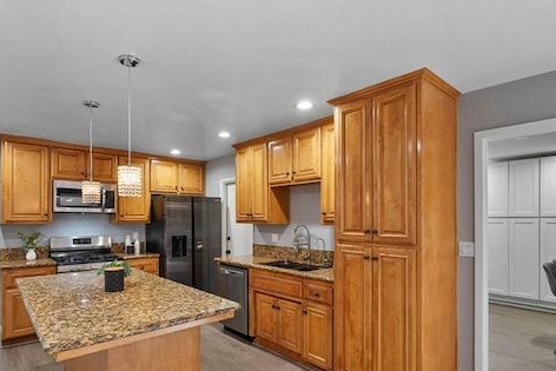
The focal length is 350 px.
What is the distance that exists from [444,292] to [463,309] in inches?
10.4

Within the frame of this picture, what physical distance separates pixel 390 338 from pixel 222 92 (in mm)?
2268

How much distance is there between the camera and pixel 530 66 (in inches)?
94.5

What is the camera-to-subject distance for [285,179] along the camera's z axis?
3964 mm

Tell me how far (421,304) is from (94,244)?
4.48m

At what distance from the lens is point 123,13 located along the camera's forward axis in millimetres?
1716

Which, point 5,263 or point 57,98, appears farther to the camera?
point 5,263

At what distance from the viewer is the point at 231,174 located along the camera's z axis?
5.51 metres

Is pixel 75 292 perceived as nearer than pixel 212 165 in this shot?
Yes

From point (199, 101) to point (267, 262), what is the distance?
2068 mm

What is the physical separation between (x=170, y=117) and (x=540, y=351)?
4.50m

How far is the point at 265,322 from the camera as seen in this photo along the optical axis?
3.59 metres

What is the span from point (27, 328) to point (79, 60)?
10.6 ft

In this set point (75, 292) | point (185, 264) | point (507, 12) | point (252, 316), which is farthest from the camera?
point (185, 264)

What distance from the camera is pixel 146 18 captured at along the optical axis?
1762mm

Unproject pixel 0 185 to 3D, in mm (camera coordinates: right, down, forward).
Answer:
(-3377, 5, 4041)

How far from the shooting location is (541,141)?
4.73 meters

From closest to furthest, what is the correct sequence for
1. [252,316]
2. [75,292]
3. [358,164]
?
1. [75,292]
2. [358,164]
3. [252,316]

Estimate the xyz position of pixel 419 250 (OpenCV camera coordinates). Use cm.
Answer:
(95, 44, 236)

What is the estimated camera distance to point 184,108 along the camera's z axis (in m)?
3.21

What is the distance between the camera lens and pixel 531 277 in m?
5.33

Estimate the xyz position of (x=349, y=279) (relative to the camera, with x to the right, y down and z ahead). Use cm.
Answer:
(56, 76, 274)

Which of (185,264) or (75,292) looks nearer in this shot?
(75,292)
